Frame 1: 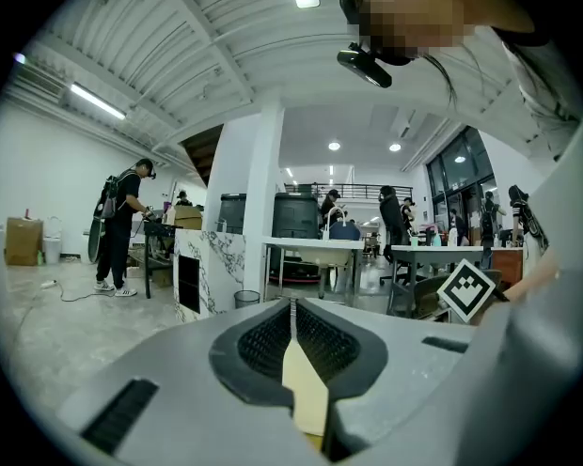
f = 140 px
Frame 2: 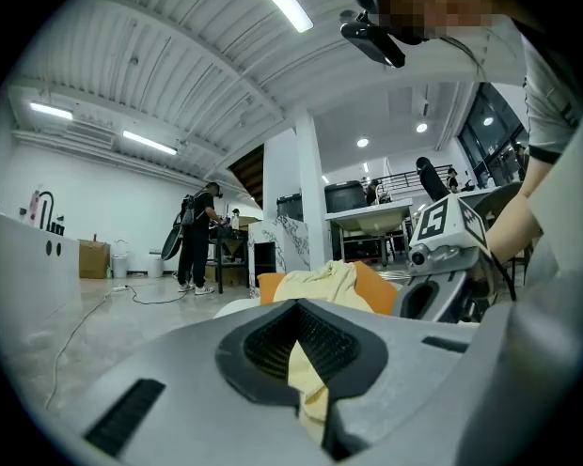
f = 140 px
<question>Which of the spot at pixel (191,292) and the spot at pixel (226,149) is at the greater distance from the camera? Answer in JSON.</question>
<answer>{"estimate": "spot at pixel (226,149)"}</answer>
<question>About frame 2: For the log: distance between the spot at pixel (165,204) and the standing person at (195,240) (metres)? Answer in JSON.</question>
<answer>{"estimate_m": 2.67}</answer>
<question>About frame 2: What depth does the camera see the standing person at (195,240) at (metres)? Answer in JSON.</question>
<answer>{"estimate_m": 1.53}</answer>
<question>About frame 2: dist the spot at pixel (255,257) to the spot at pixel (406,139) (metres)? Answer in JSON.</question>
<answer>{"estimate_m": 8.24}</answer>
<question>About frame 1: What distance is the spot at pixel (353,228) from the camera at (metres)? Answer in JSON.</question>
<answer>{"estimate_m": 1.88}</answer>
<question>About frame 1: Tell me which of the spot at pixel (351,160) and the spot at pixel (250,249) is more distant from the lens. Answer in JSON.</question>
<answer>{"estimate": "spot at pixel (351,160)"}</answer>
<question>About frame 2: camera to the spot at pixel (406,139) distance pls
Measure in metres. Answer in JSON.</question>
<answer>{"estimate_m": 4.88}</answer>
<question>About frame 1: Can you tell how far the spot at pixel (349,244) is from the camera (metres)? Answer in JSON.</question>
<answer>{"estimate_m": 0.85}</answer>
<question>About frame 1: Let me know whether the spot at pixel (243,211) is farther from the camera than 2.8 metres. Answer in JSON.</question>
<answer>{"estimate": false}</answer>
